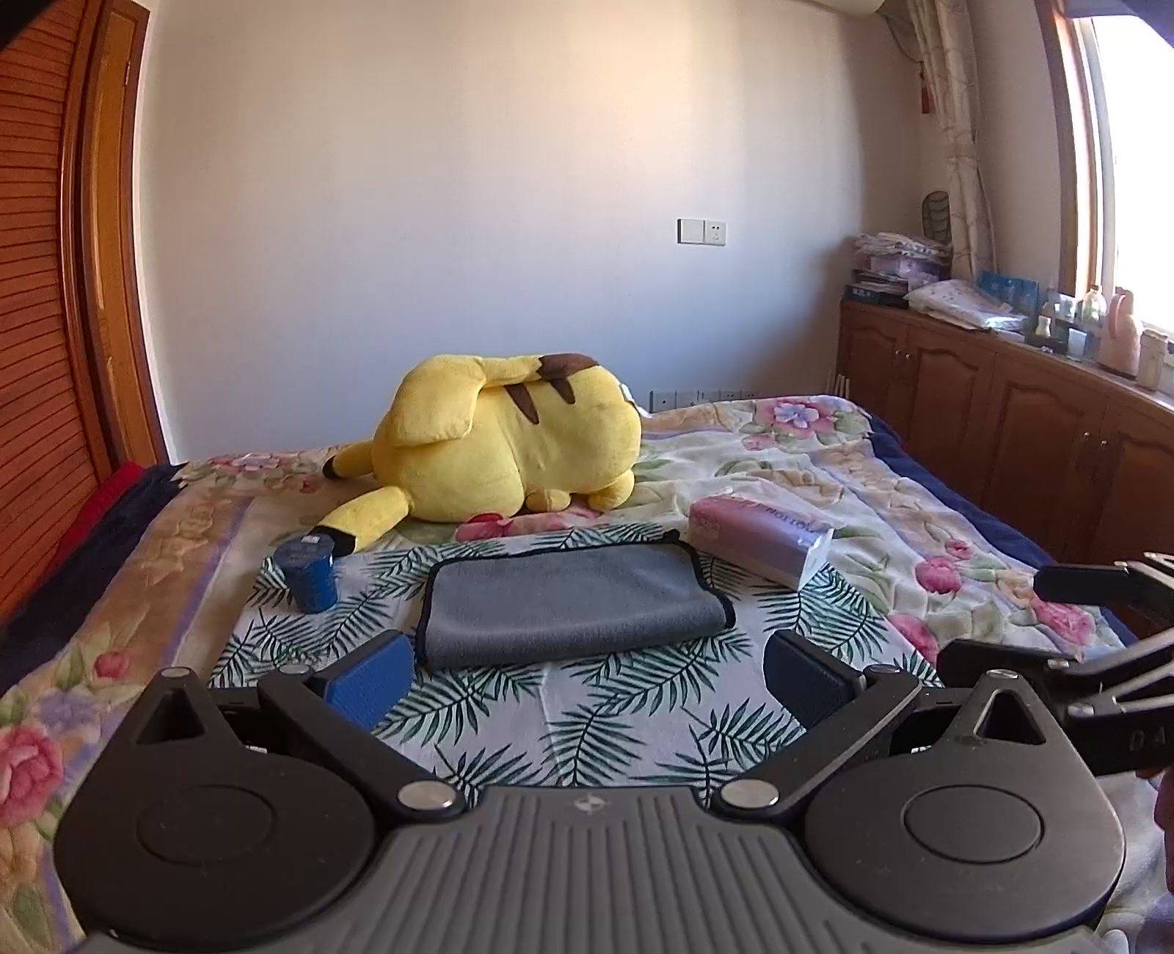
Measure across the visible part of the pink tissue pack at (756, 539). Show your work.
Real size ≈ 7.7 cm
Endpoints: (746, 569), (769, 504)
Size in pixels = √((769 − 746)² + (569 − 504)²) = 69 px
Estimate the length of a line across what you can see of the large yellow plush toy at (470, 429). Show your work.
Real size ≈ 21.9 cm
Endpoints: (458, 356), (485, 513)
Size in pixels = √((485 − 458)² + (513 − 356)²) = 159 px
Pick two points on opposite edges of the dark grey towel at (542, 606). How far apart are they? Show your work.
Real size ≈ 28.6 cm
Endpoints: (422, 617), (712, 591)
Size in pixels = √((712 − 422)² + (617 − 591)²) = 291 px
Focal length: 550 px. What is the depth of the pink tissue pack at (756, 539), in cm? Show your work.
Depth = focal length × real size ÷ size in pixels = 550 × 7.7 ÷ 69 = 61.4 cm
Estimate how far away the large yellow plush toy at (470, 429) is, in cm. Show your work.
Depth = focal length × real size ÷ size in pixels = 550 × 21.9 ÷ 159 = 75.8 cm
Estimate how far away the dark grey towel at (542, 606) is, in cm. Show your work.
Depth = focal length × real size ÷ size in pixels = 550 × 28.6 ÷ 291 = 54.1 cm
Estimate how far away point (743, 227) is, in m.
1.630
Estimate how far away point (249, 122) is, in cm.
112.9
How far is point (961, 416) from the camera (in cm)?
131.5
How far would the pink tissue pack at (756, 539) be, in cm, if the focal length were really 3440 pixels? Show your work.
Depth = focal length × real size ÷ size in pixels = 3440 × 7.7 ÷ 69 = 383.9 cm
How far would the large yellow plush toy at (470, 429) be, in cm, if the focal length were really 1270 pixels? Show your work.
Depth = focal length × real size ÷ size in pixels = 1270 × 21.9 ÷ 159 = 174.9 cm
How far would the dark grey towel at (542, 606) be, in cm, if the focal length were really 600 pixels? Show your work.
Depth = focal length × real size ÷ size in pixels = 600 × 28.6 ÷ 291 = 59.0 cm
